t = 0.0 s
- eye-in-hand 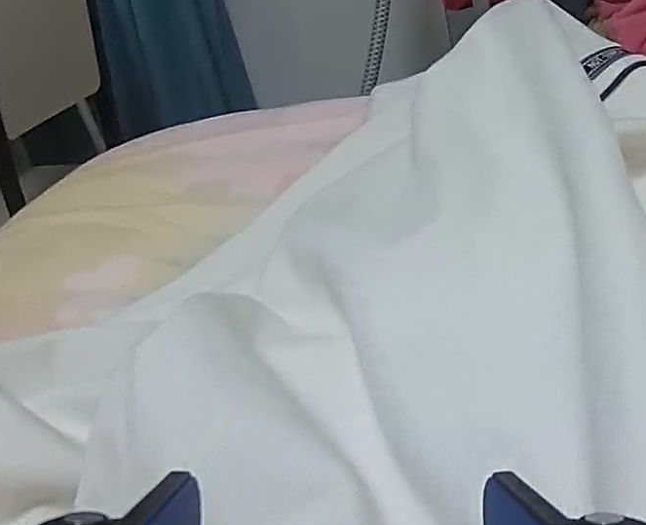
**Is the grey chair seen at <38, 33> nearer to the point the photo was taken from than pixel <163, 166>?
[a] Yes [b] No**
b

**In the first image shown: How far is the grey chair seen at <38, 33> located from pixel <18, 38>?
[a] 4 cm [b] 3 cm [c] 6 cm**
c

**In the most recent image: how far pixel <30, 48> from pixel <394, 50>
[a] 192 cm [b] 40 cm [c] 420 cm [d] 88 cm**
d

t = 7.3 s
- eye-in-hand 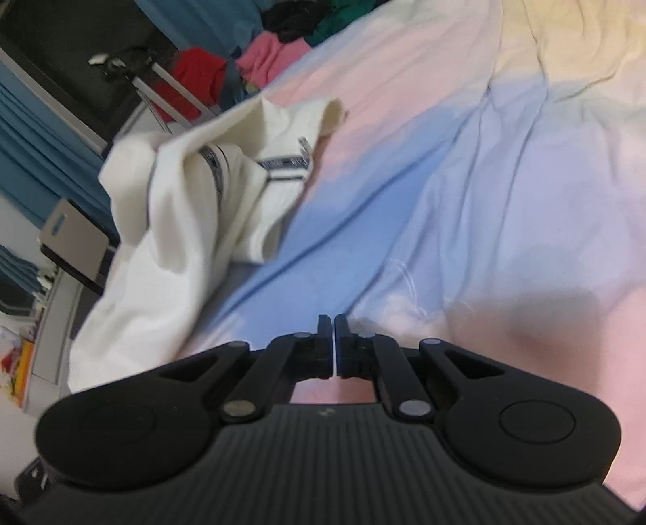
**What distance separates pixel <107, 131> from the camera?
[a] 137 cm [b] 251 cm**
a

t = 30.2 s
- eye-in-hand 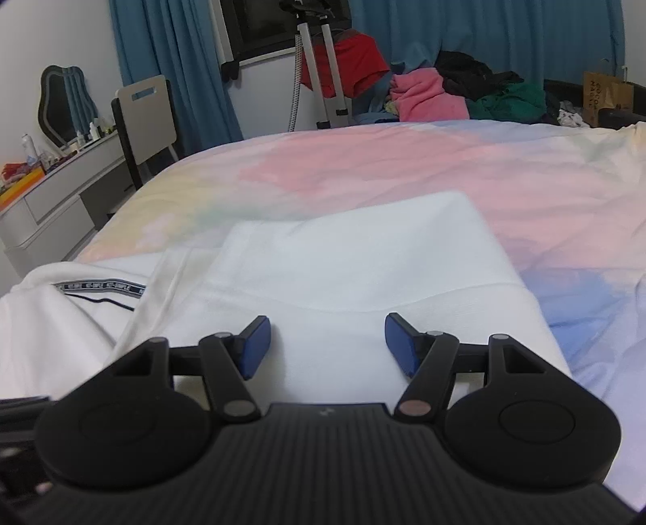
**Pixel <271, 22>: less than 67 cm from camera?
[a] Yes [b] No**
b

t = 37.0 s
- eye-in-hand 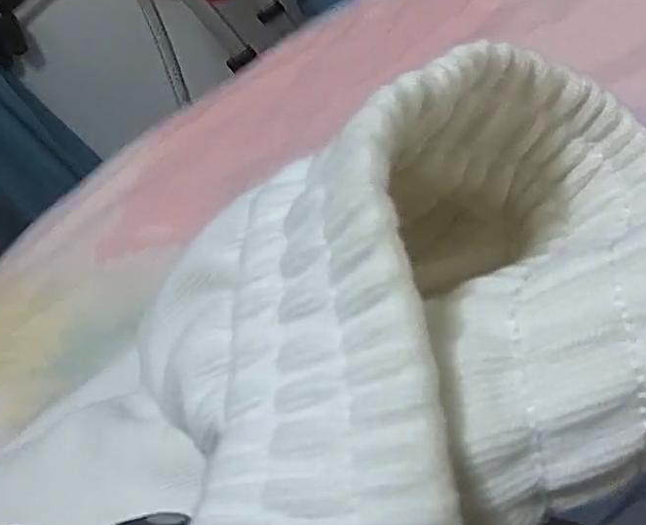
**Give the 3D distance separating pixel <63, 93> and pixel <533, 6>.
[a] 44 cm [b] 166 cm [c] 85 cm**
b

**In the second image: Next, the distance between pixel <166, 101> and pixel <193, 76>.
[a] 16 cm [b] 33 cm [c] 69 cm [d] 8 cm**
a

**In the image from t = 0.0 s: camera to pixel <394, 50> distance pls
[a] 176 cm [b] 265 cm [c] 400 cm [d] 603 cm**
a

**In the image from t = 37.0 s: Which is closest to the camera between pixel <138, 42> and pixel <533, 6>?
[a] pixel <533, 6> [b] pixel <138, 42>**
a

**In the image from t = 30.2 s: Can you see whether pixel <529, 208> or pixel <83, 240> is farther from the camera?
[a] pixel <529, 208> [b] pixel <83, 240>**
b

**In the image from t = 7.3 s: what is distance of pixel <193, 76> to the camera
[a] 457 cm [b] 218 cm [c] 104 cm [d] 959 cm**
c

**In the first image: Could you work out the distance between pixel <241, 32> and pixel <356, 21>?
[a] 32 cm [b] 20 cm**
a

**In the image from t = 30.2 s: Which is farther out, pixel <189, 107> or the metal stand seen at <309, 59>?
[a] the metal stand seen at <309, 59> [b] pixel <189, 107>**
b

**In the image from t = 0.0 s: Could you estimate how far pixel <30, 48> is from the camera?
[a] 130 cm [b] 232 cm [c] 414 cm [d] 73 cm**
a

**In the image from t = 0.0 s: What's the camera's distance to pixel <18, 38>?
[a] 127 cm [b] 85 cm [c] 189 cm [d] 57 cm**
a

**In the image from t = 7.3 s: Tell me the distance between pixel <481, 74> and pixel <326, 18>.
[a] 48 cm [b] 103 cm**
b

